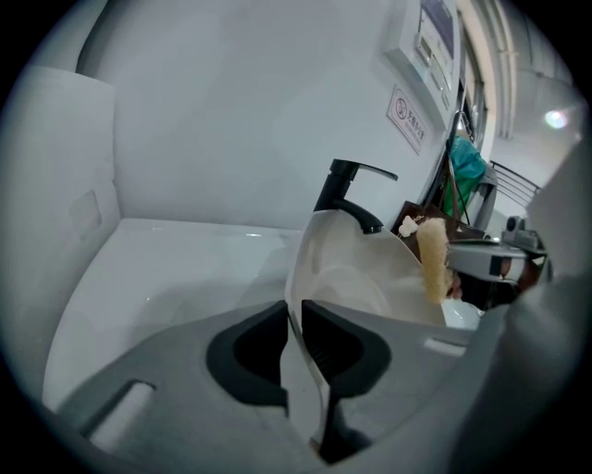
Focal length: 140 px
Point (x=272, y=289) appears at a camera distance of 0.20 m.
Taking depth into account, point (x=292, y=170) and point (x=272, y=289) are 0.23 m apart.
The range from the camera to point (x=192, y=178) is 0.20 m.
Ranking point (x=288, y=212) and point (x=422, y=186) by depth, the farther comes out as point (x=422, y=186).
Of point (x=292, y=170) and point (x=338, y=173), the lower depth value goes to point (x=338, y=173).
